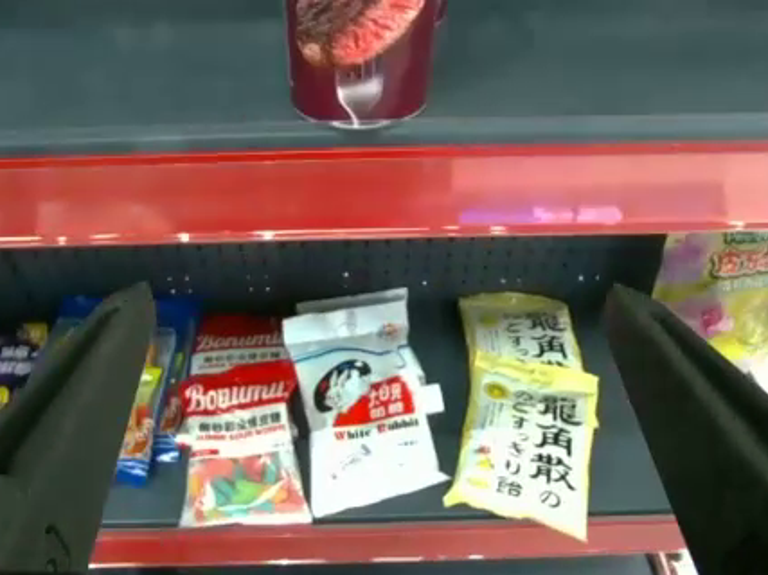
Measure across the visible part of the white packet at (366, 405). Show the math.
Actual span ≈ 21.0 cm
Opposite edges: (351, 307), (382, 501)
Span in the image = √((382 − 351)² + (501 − 307)²) = 196 px
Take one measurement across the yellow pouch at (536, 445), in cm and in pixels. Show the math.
Actual span ≈ 12.4 cm
Opposite edges: (464, 430), (589, 457)
Span in the image = √((589 − 464)² + (457 − 430)²) = 128 px
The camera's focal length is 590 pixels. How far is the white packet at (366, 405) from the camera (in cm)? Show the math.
Depth = focal length × actual span ÷ span in the image = 590 × 21.0 ÷ 196 = 63.2 cm
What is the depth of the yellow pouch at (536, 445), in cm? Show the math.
Depth = focal length × actual span ÷ span in the image = 590 × 12.4 ÷ 128 = 57.2 cm
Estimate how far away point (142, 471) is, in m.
0.588
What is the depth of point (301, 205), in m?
0.265
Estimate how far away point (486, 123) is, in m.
0.262
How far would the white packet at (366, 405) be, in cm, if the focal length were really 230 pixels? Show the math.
Depth = focal length × actual span ÷ span in the image = 230 × 21.0 ÷ 196 = 24.6 cm
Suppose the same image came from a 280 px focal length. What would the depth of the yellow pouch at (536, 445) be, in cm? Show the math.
Depth = focal length × actual span ÷ span in the image = 280 × 12.4 ÷ 128 = 27.1 cm
